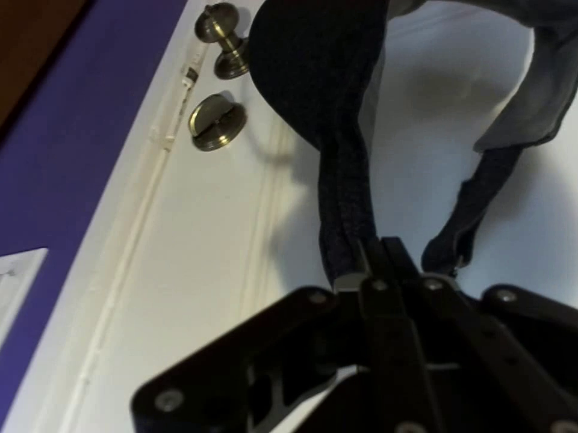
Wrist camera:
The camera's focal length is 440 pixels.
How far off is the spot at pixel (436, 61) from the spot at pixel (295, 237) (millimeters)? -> about 208 millimeters
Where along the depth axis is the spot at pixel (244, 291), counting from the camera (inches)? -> about 12.9 inches
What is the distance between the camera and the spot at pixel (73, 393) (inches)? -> about 13.3 inches
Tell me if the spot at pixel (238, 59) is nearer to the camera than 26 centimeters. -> no
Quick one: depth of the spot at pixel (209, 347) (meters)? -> about 0.101 meters
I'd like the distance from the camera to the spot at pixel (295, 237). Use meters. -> about 0.338 meters
